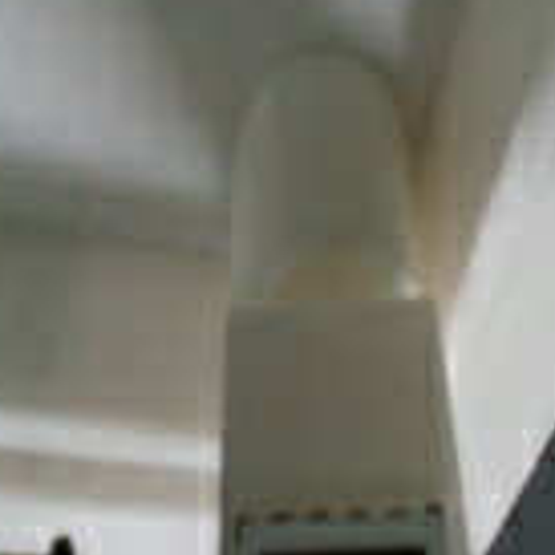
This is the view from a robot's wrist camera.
What depth would a depth sensor at the camera report for the spot at pixel x=253, y=26? I need it in inches. Answer in a sentence. It's about 4.4 inches away.
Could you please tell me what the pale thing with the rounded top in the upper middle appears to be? A smooth cylinder or tube-like object
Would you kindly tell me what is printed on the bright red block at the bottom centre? The block at the bottom centre isn't bright red but a pale greyish beige, and the only marking visible on it is a row of dark dashes near the bottom.
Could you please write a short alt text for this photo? A blurry close-up of a pale, rounded form rising behind a boxy, light-coloured block, with pale surfaces around them.
